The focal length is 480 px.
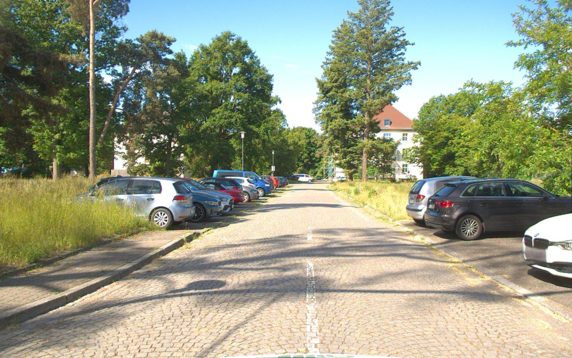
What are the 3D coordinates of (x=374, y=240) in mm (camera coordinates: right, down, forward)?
(2090, 1519, 11969)

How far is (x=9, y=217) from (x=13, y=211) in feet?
3.22

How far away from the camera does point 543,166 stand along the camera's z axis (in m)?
17.7

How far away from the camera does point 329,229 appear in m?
14.1

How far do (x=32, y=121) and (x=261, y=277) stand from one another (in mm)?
12793

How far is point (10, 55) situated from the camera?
44.0ft

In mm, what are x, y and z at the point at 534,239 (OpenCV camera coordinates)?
(3687, 910, 7268)

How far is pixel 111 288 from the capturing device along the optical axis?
714cm

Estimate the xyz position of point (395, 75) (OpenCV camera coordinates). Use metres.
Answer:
(15.95, -14.68, 73.48)

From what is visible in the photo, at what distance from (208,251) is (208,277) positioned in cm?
275

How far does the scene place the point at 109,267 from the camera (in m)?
8.17

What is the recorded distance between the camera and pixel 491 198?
39.0 ft

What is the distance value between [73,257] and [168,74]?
184 feet

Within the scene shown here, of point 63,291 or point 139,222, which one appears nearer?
point 63,291

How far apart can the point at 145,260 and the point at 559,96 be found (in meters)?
12.7

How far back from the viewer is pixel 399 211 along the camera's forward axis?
1874cm

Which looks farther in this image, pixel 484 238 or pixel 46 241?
pixel 484 238

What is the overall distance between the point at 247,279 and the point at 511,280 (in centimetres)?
420

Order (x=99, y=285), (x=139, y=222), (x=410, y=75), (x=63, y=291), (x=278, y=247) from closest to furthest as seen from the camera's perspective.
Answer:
1. (x=63, y=291)
2. (x=99, y=285)
3. (x=278, y=247)
4. (x=139, y=222)
5. (x=410, y=75)

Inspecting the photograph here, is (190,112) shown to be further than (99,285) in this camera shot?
Yes

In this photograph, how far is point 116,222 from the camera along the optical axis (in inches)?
451

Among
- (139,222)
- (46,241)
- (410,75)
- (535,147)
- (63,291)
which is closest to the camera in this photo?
(63,291)

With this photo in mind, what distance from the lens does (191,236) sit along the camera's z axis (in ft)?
40.1
